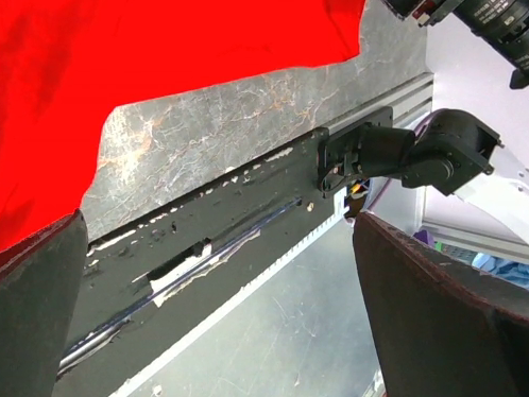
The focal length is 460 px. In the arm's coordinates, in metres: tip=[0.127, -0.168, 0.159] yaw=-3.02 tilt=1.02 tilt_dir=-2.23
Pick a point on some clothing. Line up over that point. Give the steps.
Clothing: pixel (86, 13)
Going straight down, the gripper lands at: (22, 161)
Gap right in the picture: about 0.044 m
Gap up in the picture: about 0.075 m
Picture right, in the arm's axes = (cos(yaw), sin(yaw)) = (cos(-3.02), sin(-3.02)) = (-0.993, -0.121)
Picture up, in the arm's axes = (-sin(yaw), cos(yaw)) = (0.121, -0.993)
Move = gap right * picture right + gap up * picture up = 0.044 * (-0.993, -0.121) + 0.075 * (0.121, -0.993) = (-0.035, -0.080) m
New position = tip + move = (0.127, -0.168) + (-0.035, -0.080) = (0.092, -0.248) m
Distance to move = sqrt((-0.035)^2 + (-0.080)^2) = 0.087 m
Lined up to begin with (within 0.02 m)? 0.087 >= 0.02, so no
